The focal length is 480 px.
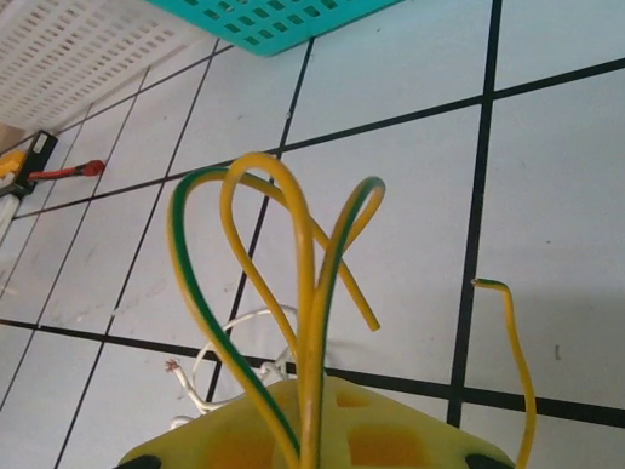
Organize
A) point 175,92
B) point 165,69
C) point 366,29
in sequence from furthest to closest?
point 165,69 > point 175,92 > point 366,29

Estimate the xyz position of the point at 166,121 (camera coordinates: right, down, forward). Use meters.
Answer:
(-0.102, -0.079, 0.330)

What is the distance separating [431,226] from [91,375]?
200 mm

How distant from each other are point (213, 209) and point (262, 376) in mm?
102

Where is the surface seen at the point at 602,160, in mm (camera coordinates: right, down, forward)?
(80, -20, 133)

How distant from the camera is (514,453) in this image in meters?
0.117

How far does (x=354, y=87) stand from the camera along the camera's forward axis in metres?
0.216

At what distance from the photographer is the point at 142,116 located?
365mm

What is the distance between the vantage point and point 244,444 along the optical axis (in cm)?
7.1

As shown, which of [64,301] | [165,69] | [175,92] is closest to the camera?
[64,301]

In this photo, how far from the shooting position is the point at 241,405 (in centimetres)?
8.0

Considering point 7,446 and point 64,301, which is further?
point 64,301

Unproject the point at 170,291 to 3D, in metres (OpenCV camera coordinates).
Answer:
(-0.072, 0.029, 0.239)

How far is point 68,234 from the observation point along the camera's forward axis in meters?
0.357

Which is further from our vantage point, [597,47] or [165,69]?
[165,69]

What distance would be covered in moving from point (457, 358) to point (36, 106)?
17.98 inches

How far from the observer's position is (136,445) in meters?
0.205

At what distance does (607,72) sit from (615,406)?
96 mm

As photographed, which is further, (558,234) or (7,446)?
(7,446)

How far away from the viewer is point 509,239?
14.0cm

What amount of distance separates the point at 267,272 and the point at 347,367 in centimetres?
6.0

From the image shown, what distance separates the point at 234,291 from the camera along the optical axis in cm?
20.7

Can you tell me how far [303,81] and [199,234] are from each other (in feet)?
0.310
